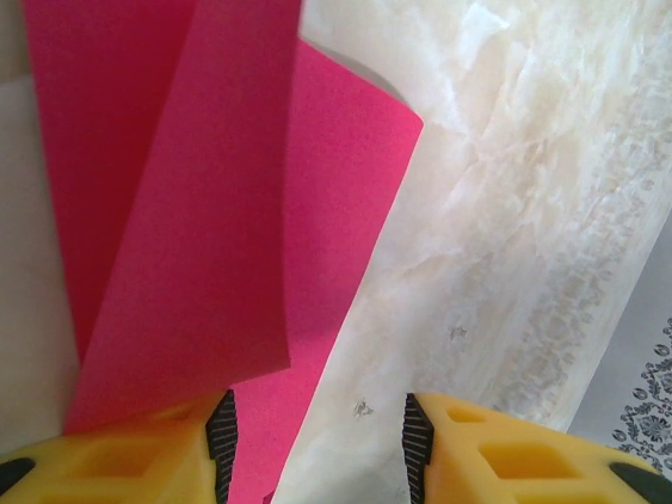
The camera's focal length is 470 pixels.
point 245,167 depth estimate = 7.5 cm
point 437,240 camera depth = 13.6 cm
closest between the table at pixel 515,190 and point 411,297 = point 411,297
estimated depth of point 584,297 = 33.0 cm
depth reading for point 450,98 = 11.3 cm
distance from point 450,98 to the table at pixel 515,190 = 6.4 cm
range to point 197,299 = 7.6 cm
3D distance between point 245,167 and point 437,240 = 7.6 cm
